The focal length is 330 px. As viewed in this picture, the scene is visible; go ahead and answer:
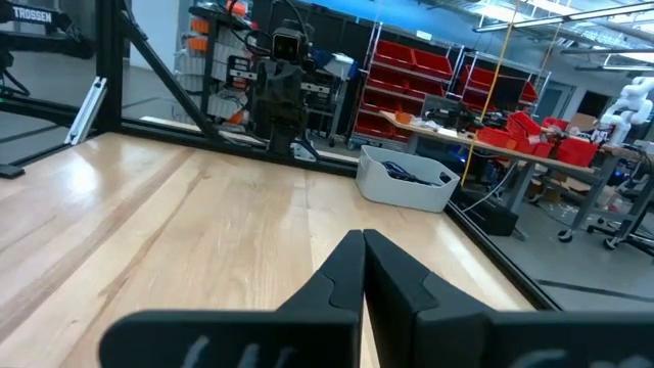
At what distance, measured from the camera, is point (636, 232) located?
333.0 cm

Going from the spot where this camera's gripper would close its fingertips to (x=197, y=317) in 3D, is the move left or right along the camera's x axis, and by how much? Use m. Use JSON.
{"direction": "left", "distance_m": 0.024}

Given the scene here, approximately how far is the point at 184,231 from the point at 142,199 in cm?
9.8

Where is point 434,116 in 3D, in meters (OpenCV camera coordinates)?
(0.863, -0.557, 2.664)

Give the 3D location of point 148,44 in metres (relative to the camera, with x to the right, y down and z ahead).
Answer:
(-0.345, -0.270, 0.629)

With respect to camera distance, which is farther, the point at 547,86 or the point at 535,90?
the point at 547,86

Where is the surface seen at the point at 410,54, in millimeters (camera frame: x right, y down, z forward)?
(984, -1558, 3935)

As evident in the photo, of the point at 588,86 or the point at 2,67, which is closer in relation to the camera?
the point at 2,67

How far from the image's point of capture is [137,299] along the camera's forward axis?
0.955ft

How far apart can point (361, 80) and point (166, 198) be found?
372.8 cm

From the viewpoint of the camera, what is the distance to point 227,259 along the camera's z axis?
0.38 m

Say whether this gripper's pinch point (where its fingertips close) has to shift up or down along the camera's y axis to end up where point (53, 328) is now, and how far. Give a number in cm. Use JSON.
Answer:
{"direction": "down", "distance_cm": 9.0}

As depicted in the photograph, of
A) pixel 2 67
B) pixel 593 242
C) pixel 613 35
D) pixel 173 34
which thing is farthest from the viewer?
pixel 613 35

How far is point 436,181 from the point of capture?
0.73m

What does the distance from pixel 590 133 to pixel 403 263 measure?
155.13 inches

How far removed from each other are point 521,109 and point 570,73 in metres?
1.37

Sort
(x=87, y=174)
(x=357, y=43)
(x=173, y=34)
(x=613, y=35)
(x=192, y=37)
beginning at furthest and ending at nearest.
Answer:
(x=613, y=35)
(x=173, y=34)
(x=357, y=43)
(x=192, y=37)
(x=87, y=174)

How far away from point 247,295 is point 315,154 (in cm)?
46.8

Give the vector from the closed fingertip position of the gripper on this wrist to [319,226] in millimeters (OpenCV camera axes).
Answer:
(-24, 44, 391)

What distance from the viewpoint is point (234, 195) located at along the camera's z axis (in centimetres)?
53.0

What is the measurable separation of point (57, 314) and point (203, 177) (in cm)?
33.0

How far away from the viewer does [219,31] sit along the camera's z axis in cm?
232.3

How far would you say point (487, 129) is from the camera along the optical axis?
252.7 centimetres

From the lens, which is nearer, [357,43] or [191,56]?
[191,56]

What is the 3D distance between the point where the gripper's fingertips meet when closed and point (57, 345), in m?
0.26

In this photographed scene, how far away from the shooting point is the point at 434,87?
4.08 m

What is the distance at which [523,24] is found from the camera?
444.7cm
